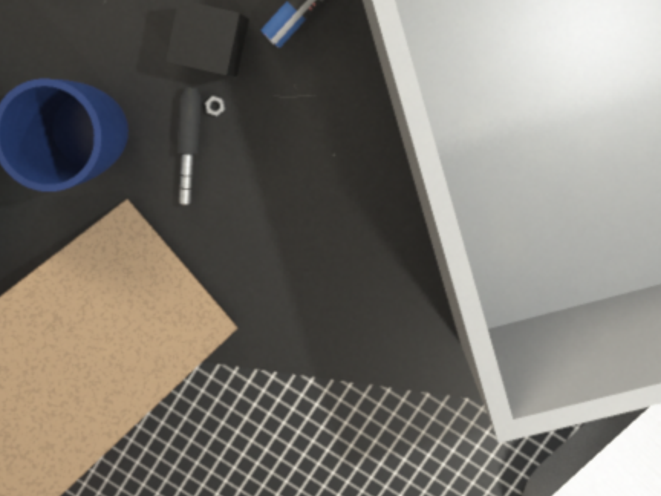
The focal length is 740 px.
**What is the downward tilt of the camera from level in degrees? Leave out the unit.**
78

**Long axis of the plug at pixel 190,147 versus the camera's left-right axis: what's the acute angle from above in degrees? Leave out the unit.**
85

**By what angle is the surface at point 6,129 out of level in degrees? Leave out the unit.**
89

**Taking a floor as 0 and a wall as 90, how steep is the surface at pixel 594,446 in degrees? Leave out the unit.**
89

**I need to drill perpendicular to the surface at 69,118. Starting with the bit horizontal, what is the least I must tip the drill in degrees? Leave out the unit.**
90

